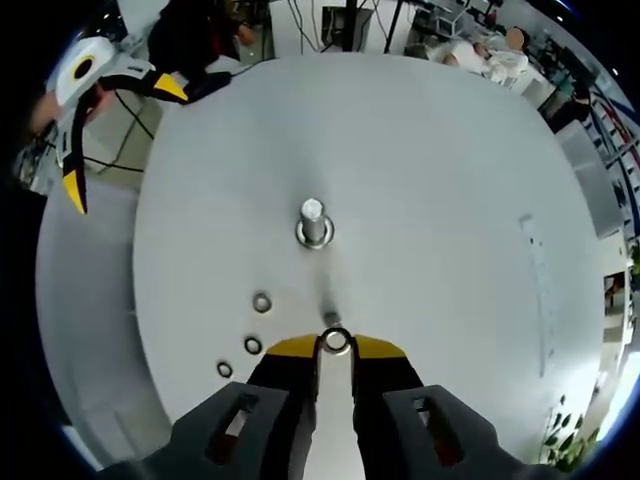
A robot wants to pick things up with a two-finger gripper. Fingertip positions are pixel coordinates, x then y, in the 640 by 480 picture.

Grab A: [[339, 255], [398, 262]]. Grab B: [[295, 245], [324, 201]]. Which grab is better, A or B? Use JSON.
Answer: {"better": "B", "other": "misses"}

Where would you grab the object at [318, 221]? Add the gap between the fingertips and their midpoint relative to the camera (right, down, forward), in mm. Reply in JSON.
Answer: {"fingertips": [[283, 223], [342, 231]], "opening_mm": 50, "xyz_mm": [-12, -15, 177]}

